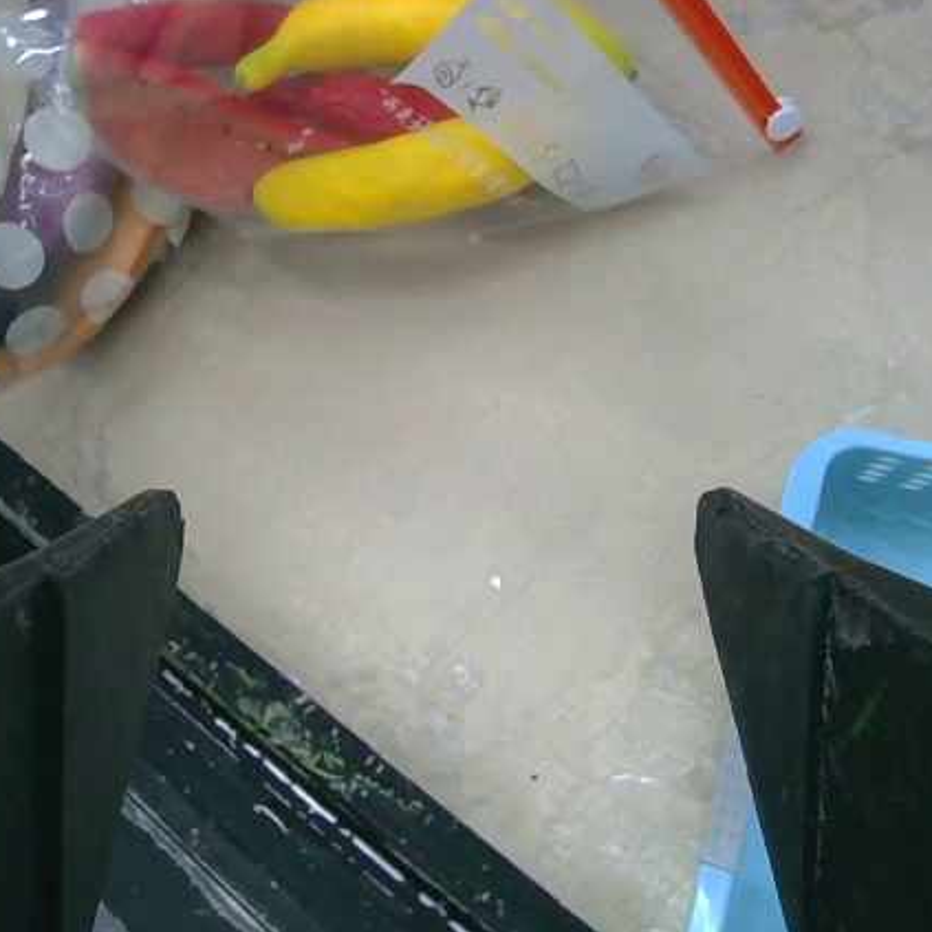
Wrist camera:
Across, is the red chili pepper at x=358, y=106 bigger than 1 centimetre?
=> yes
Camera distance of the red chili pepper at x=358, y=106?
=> about 36.7 centimetres
